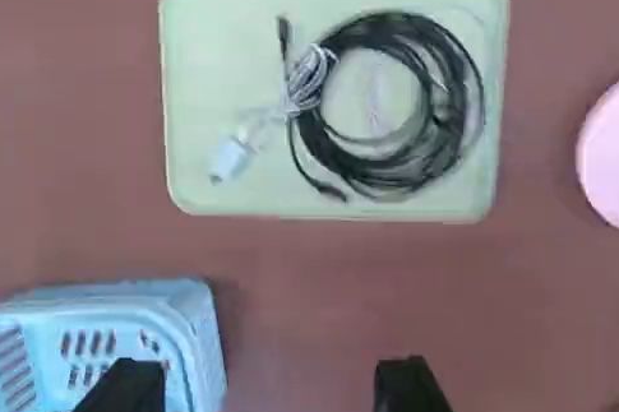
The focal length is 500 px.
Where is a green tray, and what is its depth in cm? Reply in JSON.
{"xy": [199, 79], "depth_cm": 57.1}
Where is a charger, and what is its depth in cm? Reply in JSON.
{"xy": [234, 156], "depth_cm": 58.5}
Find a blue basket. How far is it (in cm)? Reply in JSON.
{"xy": [46, 373], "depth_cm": 67.0}
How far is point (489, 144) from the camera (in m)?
0.552
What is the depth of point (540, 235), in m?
0.570
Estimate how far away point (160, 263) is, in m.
0.624
